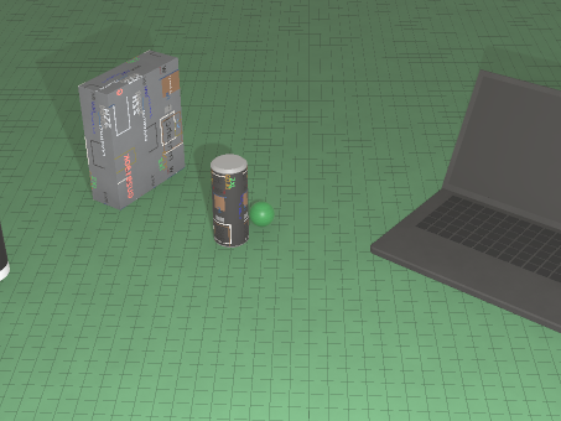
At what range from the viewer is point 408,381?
1.114 metres

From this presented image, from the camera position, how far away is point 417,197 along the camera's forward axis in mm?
1475

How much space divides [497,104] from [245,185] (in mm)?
417

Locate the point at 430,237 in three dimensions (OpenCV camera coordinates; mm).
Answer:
(220, 39, 1358)

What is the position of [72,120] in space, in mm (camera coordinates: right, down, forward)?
(-396, -171, 1712)

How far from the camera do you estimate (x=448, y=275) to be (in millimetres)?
1278

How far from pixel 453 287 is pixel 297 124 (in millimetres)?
540

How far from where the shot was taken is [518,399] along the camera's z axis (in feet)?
3.580

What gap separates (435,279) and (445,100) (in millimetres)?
584

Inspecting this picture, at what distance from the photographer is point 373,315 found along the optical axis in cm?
122.2

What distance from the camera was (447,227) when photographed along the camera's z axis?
137.8cm

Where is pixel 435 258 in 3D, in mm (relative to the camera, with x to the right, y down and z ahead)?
(220, 68, 1313)

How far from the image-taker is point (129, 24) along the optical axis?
2.136m

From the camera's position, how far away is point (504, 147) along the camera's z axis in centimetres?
141.9

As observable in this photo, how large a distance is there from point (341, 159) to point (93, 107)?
449 millimetres

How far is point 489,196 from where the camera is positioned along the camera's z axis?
143.3 centimetres

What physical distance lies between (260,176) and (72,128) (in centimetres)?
40.0
